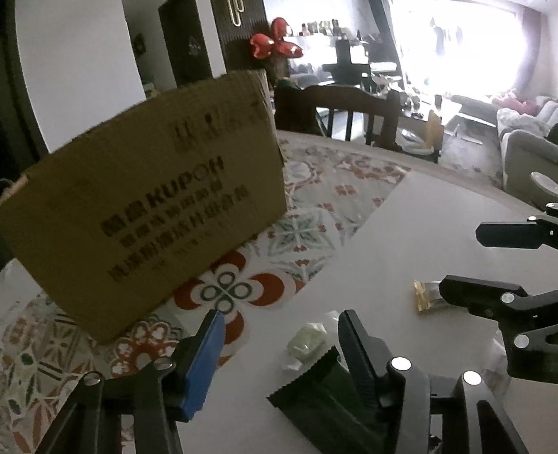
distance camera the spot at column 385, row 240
The image puts the spot at column 385, row 240 at a depth of 221 mm.
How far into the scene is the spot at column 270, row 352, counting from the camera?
By my estimate, the spot at column 270, row 352 is 155 mm from the camera.
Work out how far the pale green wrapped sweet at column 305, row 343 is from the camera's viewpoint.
The pale green wrapped sweet at column 305, row 343 appears at a camera distance of 146 mm.
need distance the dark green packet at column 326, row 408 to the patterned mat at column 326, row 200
The actual distance between the dark green packet at column 326, row 408 and the patterned mat at column 326, row 200 is close to 217 mm.
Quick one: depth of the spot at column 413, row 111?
From the lens, the spot at column 413, row 111 is about 1745 mm away.
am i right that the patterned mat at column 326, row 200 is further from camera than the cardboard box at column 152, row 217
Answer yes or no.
Yes
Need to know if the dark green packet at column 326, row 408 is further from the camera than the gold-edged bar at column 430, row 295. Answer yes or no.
No
